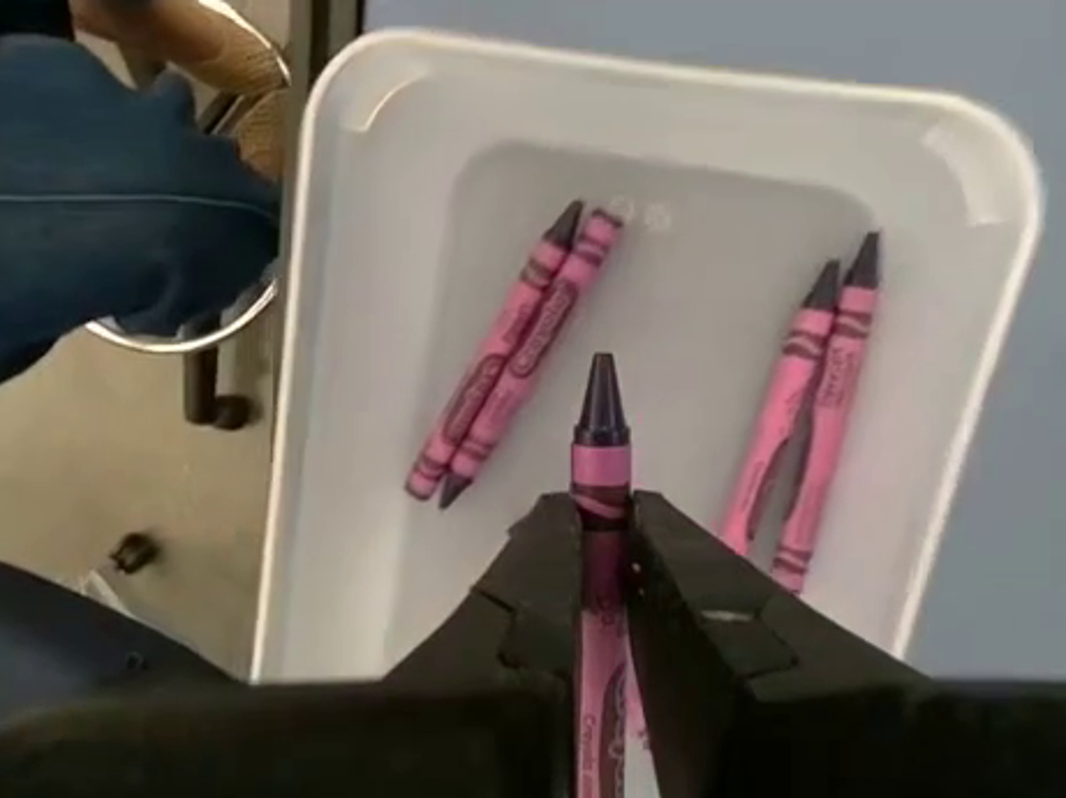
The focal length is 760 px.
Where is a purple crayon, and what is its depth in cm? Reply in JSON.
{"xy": [528, 290], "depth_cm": 19.3}
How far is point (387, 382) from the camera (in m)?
0.203
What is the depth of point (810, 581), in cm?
19.6
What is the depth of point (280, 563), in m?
0.171
